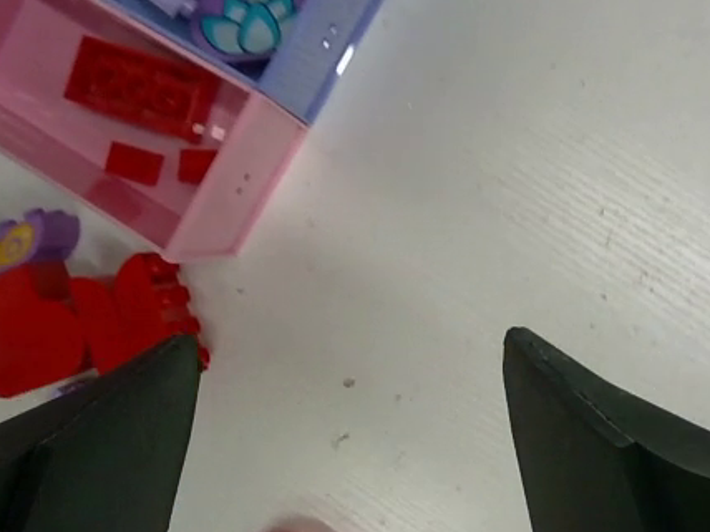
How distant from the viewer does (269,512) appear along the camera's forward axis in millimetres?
329

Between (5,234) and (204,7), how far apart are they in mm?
143

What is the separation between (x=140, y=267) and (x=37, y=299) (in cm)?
5.5

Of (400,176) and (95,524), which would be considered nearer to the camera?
(95,524)

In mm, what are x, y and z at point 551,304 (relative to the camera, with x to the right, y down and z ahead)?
(91, 18, 302)

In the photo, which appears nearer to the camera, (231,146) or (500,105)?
(231,146)

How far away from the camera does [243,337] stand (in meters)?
0.328

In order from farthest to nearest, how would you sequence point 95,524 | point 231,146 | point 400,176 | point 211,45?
point 400,176
point 211,45
point 231,146
point 95,524

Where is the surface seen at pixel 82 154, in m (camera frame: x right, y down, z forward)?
(-0.137, -0.056, 0.333)

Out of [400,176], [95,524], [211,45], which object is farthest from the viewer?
[400,176]

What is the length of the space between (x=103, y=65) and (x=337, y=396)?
193 millimetres

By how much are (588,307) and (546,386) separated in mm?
205

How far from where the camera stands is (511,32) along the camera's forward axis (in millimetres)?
301

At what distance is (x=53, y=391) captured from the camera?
0.343 metres

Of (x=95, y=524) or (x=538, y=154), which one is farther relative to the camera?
(x=538, y=154)

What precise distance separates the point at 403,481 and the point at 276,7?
22.6 centimetres

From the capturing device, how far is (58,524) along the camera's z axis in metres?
0.086

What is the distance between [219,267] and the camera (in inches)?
12.94

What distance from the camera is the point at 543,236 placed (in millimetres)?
302

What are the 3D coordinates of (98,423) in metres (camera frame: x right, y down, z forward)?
(-0.038, 0.023, 0.098)

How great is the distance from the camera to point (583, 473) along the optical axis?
92 mm

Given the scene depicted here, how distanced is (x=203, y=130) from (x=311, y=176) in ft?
0.185

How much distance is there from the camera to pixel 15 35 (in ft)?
1.108
